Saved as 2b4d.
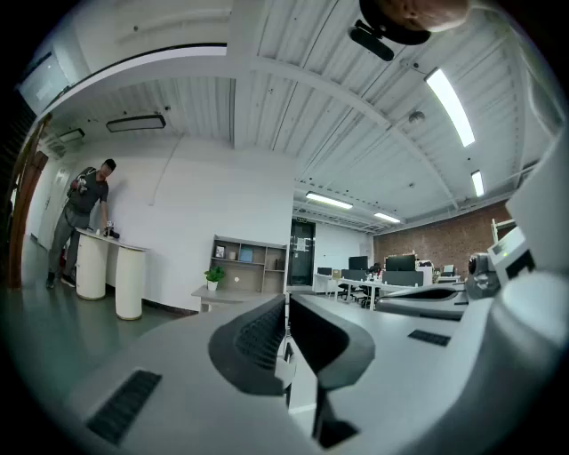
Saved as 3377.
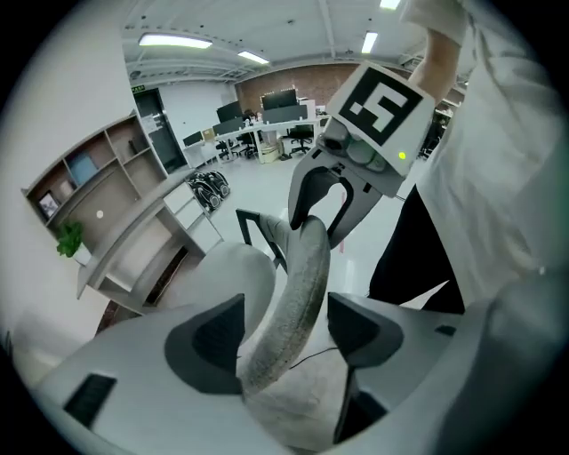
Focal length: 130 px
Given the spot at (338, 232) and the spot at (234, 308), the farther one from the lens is the spot at (338, 232).
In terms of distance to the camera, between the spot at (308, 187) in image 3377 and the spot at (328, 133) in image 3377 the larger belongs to the spot at (308, 187) in image 3377.
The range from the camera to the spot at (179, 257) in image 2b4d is 124 cm.
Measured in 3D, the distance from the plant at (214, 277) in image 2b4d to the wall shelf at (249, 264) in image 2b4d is 40 cm.
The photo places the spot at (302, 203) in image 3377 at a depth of 18 cm.
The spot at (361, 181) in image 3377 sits 13 cm from the camera.
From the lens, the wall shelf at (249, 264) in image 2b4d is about 144 cm away.
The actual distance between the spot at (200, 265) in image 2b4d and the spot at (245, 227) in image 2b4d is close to 67 cm.
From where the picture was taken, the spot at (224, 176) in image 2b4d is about 161 cm away.
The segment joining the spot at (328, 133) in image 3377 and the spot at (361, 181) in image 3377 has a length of 6 cm.
